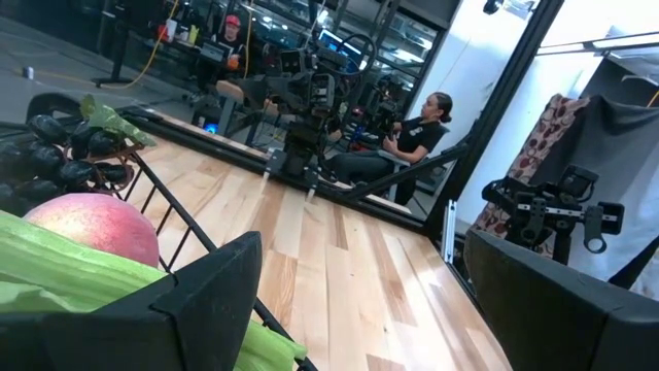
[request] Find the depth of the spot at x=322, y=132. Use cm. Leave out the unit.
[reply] 71.3
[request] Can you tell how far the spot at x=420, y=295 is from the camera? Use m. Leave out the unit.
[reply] 0.516
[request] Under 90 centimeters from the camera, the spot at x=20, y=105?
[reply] No.
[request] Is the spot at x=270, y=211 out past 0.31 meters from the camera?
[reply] Yes.
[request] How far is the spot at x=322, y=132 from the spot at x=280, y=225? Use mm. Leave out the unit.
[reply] 257
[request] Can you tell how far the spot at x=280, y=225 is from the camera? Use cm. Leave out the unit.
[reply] 53.9
